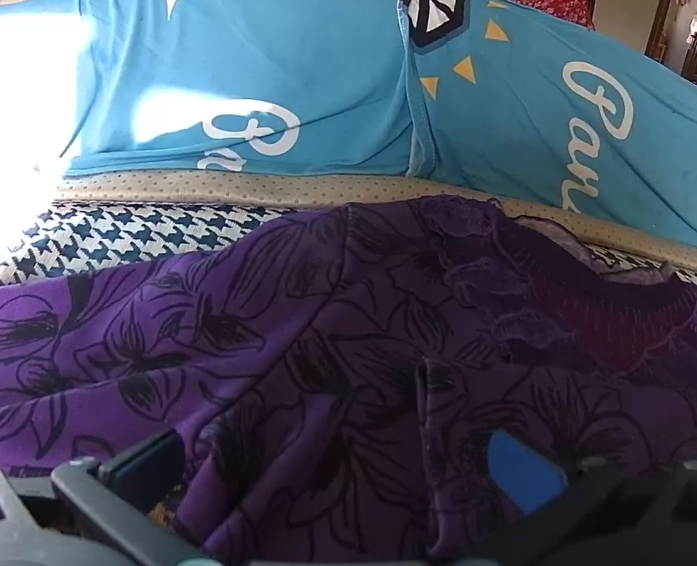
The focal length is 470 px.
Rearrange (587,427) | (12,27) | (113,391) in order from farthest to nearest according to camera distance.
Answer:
(12,27) > (587,427) > (113,391)

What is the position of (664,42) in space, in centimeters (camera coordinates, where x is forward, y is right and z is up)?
(299.8, 274.0, 216.8)

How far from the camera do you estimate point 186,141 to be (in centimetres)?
35.2

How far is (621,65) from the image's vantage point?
34.4 centimetres

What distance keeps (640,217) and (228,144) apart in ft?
1.265

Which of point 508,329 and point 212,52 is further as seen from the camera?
point 212,52

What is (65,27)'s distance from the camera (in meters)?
0.300

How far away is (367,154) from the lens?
366mm

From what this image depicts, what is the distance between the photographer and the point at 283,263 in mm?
262

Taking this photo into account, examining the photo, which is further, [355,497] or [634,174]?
[634,174]

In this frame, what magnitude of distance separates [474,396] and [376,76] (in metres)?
0.250

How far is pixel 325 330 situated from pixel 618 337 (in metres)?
0.196

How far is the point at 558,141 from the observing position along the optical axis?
1.197 feet

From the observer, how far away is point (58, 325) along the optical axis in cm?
23.0

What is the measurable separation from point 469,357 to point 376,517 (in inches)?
4.09

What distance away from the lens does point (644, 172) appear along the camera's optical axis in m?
0.376

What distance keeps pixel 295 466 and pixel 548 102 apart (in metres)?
0.344

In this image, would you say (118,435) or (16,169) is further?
(16,169)

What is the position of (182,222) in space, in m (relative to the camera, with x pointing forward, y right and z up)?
(0.321, -0.118, 0.045)

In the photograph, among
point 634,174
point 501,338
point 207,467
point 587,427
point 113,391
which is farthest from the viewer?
point 634,174

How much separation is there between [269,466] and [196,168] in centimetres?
25.2

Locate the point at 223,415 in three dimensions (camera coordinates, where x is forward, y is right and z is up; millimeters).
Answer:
(183, -52, -54)

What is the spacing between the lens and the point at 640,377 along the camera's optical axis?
0.827 feet
